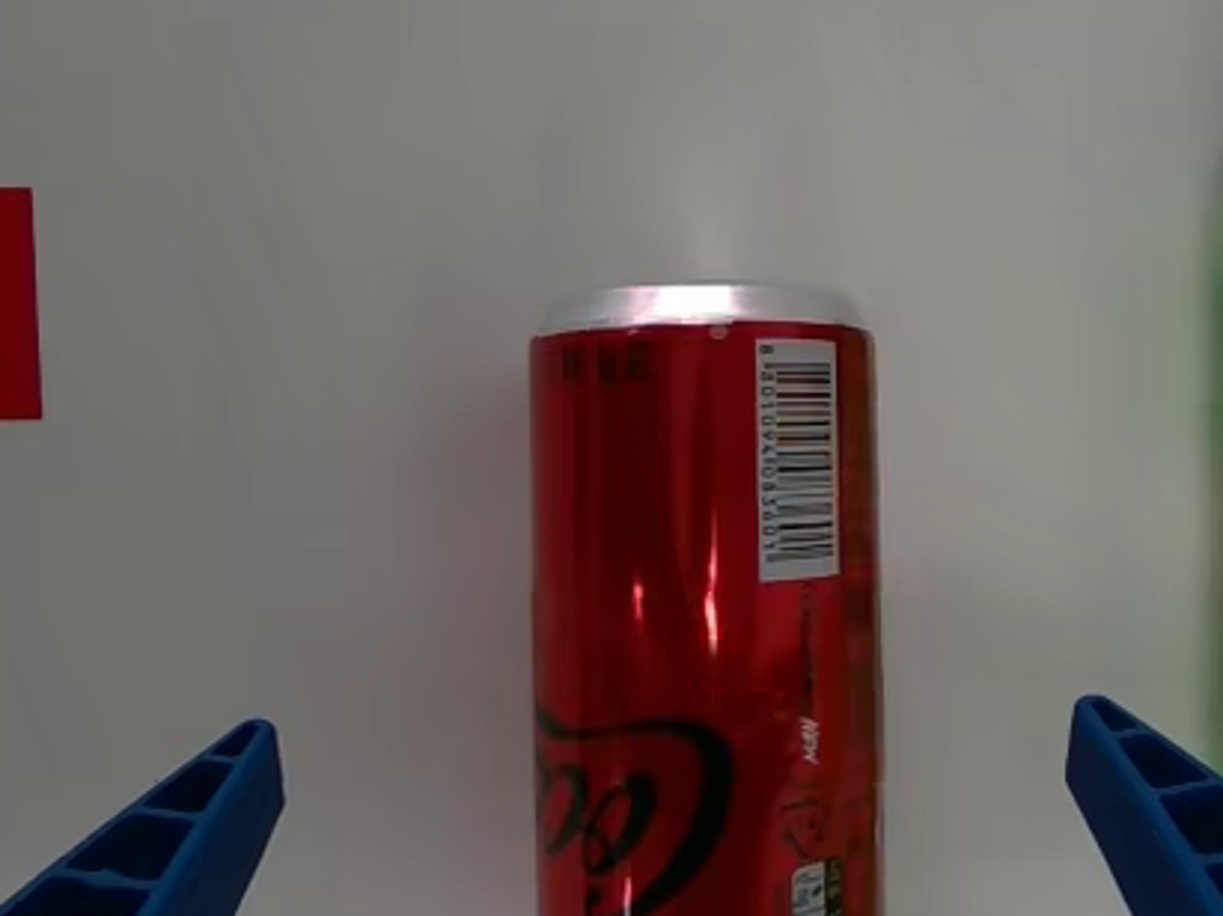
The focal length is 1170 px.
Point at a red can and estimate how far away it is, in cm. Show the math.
Position in the image: (703, 676)
Endpoints: (533, 681), (881, 677)
Size in pixels = √((881 - 533)² + (681 - 677)²) = 348 px
Actual size ≈ 5.0 cm
Depth = focal length · actual size / size in pixels = 1170 · 5.0 / 348 = 16.8 cm
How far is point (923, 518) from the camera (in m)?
0.220
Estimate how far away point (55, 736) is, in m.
0.176
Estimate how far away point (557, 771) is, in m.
0.163
